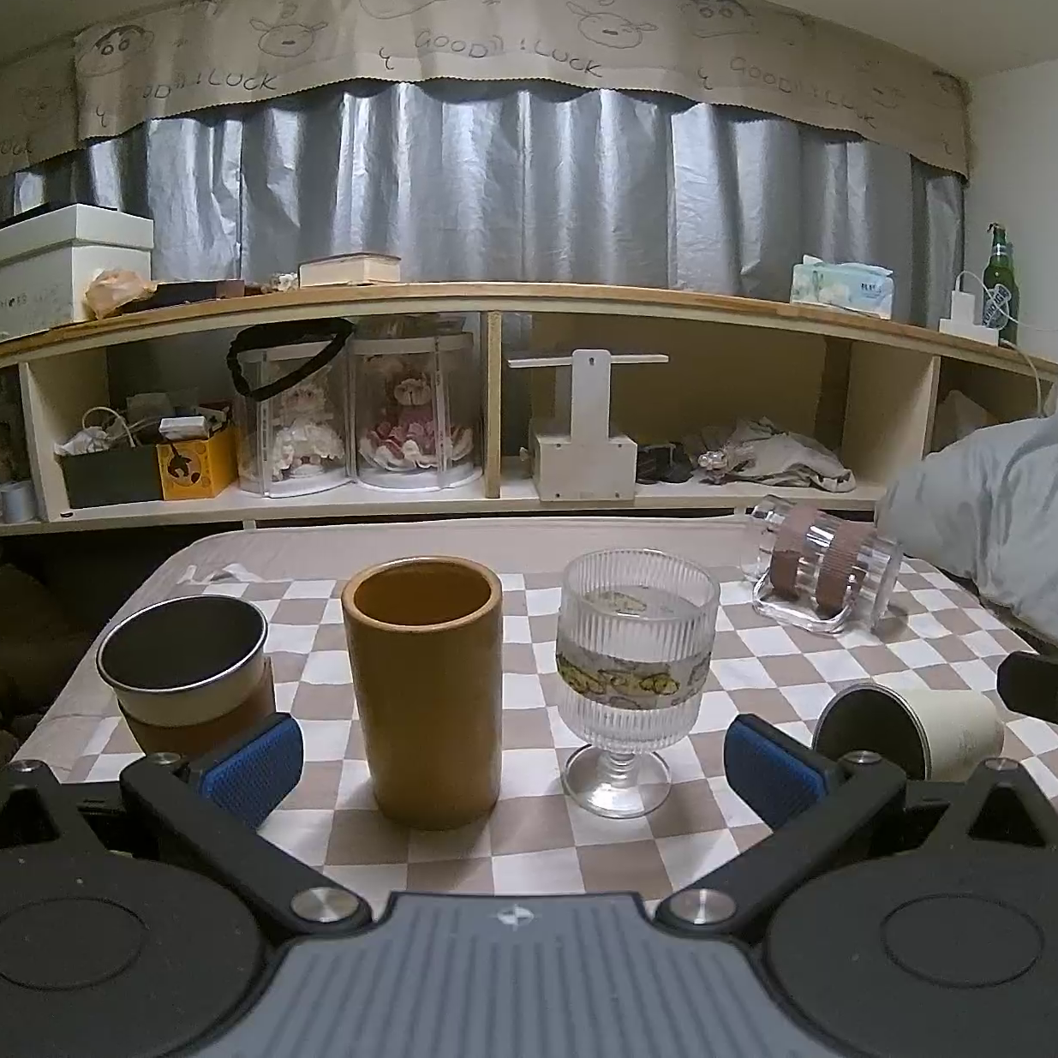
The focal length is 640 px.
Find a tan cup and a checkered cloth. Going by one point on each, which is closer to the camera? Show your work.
Tan cup: pixel (427, 700), depth ≈ 26.3 cm
Checkered cloth: pixel (935, 638), depth ≈ 44.6 cm
Comparison: 26.3 < 44.6
Closer to the camera: tan cup
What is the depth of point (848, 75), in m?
0.840
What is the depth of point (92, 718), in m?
0.362
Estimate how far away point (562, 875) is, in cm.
27.3
